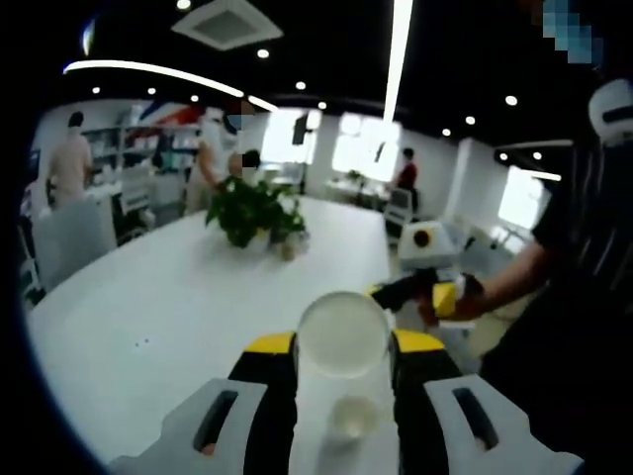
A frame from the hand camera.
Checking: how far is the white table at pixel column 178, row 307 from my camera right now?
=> 44.3 centimeters
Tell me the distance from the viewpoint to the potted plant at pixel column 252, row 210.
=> 65.9 centimeters
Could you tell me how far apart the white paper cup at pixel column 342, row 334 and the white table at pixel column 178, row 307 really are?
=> 57.4 centimeters
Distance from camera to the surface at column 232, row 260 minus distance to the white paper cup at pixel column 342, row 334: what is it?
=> 62.3 centimeters
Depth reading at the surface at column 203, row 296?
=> 51.7 centimeters
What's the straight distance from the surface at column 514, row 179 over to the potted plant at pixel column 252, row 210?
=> 568.5 centimeters
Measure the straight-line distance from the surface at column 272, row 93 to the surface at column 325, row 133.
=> 175.6 centimeters
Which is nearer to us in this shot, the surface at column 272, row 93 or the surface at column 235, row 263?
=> the surface at column 235, row 263
